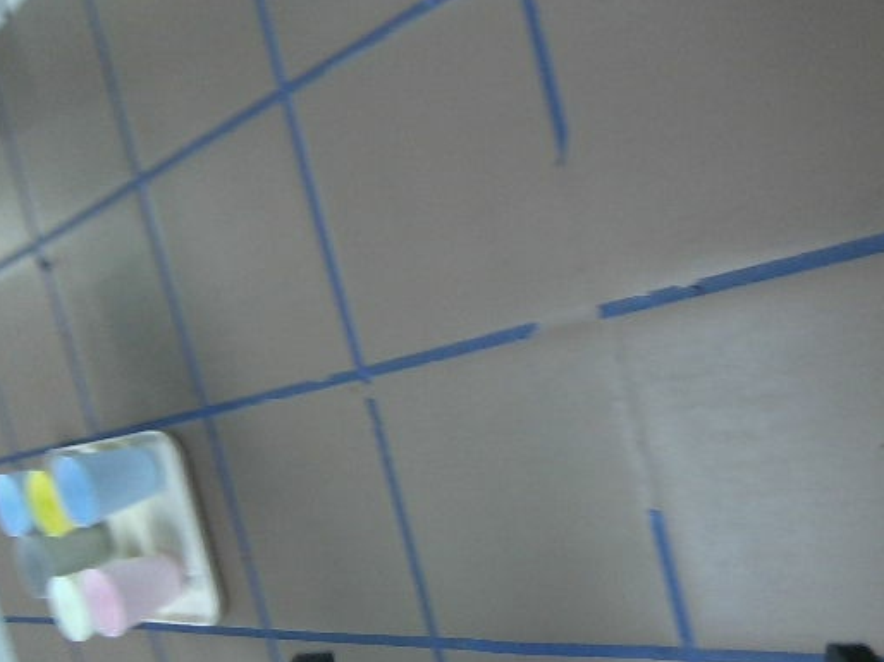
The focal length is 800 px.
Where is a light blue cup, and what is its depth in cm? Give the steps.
Location: (102, 482)
Edge pixels: (98, 451), (119, 510)
Span in the image = √((119 - 98)² + (510 - 451)²) = 63 px
True span ≈ 5.9 cm
Depth = focal length × true span / span in the image = 800 × 5.9 / 63 = 74.9 cm
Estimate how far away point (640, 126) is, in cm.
49.1
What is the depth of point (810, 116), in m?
0.432
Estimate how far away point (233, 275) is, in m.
0.740
